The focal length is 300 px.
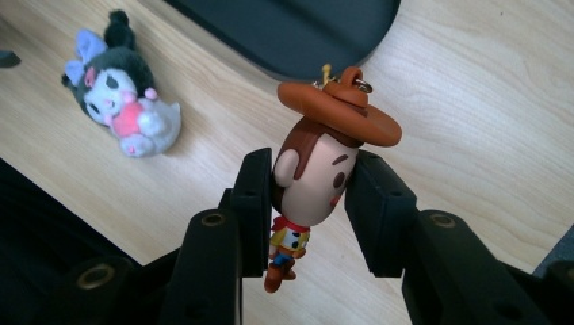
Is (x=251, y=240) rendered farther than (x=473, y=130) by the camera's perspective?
No

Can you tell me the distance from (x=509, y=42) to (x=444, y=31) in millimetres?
55

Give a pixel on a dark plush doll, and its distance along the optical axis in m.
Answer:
[122,87], 0.244 m

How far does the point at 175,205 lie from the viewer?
0.29 meters

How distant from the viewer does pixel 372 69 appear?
0.877ft

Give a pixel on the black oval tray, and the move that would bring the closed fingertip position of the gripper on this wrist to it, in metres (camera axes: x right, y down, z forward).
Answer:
[305,34], offset (0.008, -0.124, 0.158)

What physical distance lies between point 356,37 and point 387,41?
0.03 m

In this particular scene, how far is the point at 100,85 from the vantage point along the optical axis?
24.3 cm

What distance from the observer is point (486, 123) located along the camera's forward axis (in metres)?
0.26

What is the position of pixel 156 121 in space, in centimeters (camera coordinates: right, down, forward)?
(-10.6, -3.3, 23.9)

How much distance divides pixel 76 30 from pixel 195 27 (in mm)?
127

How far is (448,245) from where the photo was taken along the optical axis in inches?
2.44

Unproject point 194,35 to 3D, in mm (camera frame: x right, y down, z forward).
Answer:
(-89, -122, 284)

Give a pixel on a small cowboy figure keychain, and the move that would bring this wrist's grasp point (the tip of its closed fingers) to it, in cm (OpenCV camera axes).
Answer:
(318, 168), offset (0.1, -0.5, -2.3)

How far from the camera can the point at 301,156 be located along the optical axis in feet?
0.29

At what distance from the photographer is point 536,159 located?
256 mm

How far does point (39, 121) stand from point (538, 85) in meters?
0.48

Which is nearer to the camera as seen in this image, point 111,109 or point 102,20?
point 111,109

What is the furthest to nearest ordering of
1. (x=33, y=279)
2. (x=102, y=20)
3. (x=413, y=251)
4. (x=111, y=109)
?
(x=33, y=279) > (x=102, y=20) > (x=111, y=109) > (x=413, y=251)

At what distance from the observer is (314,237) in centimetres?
28.1
